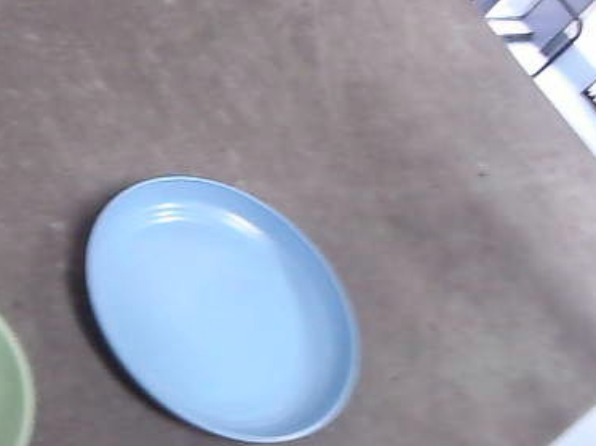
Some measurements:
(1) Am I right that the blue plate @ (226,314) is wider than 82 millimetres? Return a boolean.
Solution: True
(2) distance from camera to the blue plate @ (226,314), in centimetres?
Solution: 50 centimetres
